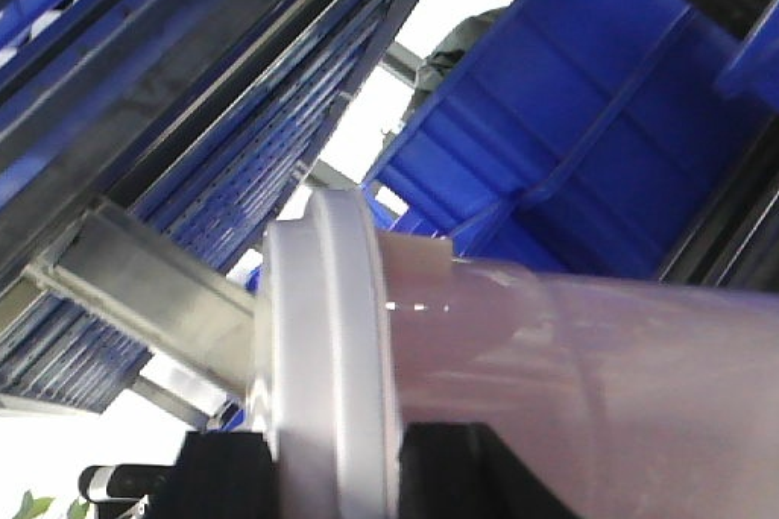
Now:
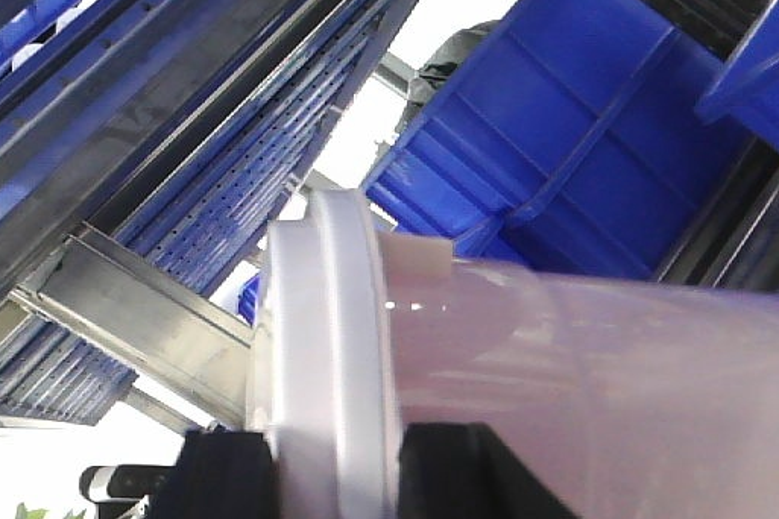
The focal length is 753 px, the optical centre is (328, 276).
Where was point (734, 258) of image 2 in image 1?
[746, 243]
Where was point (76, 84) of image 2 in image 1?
[94, 54]
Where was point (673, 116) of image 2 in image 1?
[688, 96]
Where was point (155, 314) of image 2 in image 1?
[172, 290]
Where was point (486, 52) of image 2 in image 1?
[500, 31]
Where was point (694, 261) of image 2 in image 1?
[707, 245]
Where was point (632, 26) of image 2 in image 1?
[647, 6]
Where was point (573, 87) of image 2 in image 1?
[587, 67]
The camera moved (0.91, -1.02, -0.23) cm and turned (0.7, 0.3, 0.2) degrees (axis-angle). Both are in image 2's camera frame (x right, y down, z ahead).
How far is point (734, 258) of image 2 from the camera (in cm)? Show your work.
Match in image 1: (746, 243)
Lens distortion: small
With the camera's turn undone = (746, 243) rotated by (-0.7, -0.3, -0.2) degrees = (741, 251)
Parallax in x = 741 - 734 = 7 px, too small to triangulate
Depth ≈ 76.3 cm
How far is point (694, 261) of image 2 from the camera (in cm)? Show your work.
Match in image 1: (707, 245)
Lens distortion: small
With the camera's turn undone = (707, 245) rotated by (-0.7, -0.3, -0.2) degrees = (702, 253)
Parallax in x = 702 - 694 = 8 px, too small to triangulate
Depth ≈ 79.1 cm
